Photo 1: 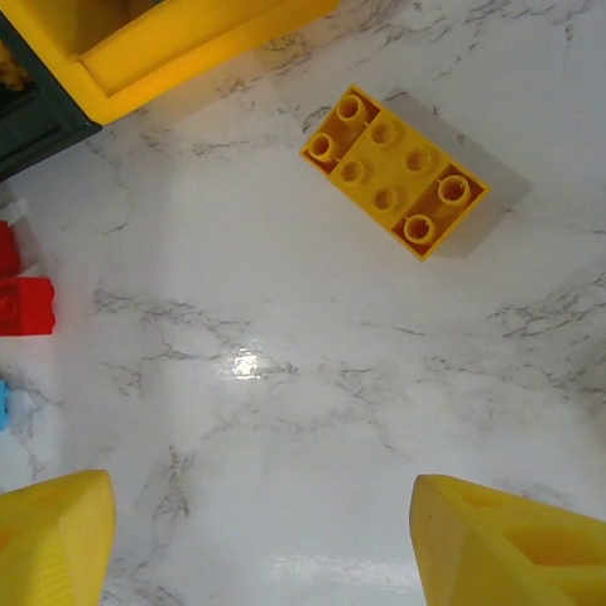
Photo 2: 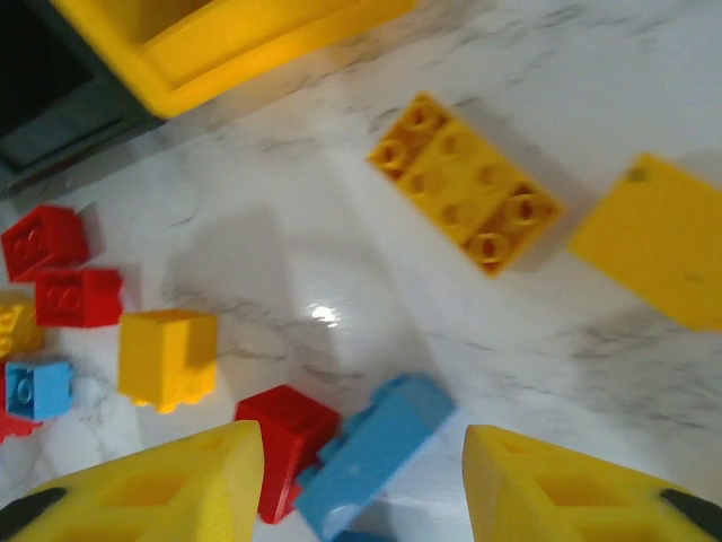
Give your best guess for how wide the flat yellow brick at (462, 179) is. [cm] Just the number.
3.0
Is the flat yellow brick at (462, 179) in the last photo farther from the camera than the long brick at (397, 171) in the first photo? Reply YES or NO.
NO
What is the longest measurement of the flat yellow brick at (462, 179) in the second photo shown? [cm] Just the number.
6.2
